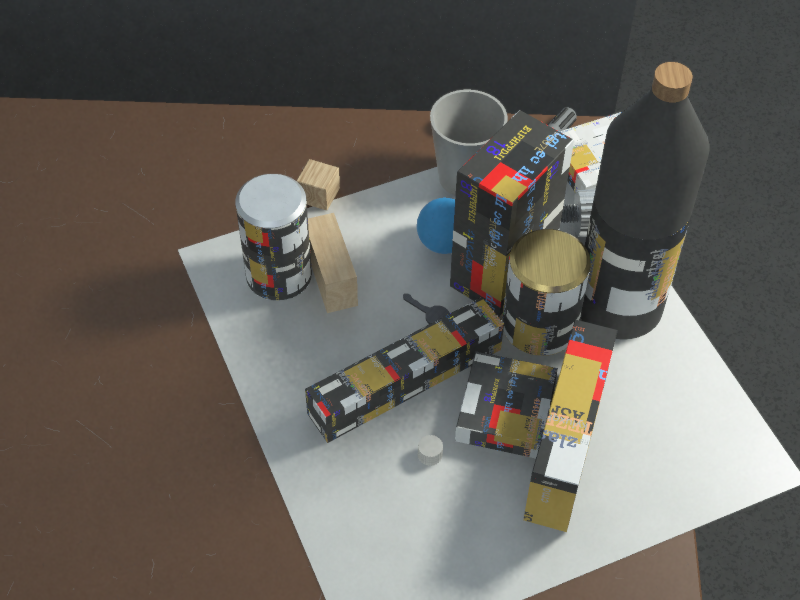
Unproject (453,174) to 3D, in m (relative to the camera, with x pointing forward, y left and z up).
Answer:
(1.360, -0.055, 0.129)

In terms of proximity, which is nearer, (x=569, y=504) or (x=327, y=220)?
(x=569, y=504)

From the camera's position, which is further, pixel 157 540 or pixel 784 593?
pixel 784 593

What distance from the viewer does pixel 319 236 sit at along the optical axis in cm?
129.8

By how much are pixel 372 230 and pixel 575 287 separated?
0.26 metres

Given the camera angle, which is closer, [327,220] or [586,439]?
[586,439]

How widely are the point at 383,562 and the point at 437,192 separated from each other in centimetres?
42.7

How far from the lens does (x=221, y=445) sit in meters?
1.21

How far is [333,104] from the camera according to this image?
1.84m

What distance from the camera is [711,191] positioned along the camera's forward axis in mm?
2200

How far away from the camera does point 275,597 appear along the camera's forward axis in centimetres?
112.6

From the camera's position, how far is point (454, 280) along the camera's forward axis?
130.8cm

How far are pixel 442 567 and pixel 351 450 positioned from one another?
141mm

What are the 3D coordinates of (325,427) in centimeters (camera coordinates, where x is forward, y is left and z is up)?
(119.3, 6.7, -11.5)

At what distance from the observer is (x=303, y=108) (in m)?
1.47

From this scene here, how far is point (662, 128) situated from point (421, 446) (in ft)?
1.16

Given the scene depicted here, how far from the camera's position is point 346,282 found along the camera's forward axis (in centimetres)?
127.1
